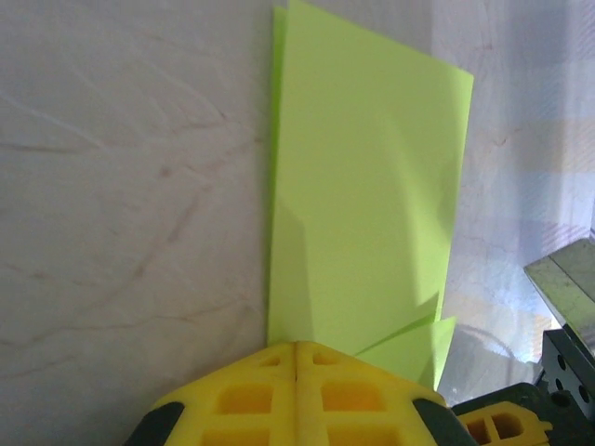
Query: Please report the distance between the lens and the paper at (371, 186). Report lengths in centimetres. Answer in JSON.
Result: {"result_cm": 10.3}
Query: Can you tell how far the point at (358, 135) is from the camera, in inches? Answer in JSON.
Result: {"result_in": 3.9}
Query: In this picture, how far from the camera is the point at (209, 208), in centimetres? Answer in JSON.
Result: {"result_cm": 7.4}
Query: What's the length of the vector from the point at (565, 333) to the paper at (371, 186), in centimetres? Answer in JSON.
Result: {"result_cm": 13.5}
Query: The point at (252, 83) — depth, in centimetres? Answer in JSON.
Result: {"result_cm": 7.7}
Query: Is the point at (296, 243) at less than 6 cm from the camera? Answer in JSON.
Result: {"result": false}
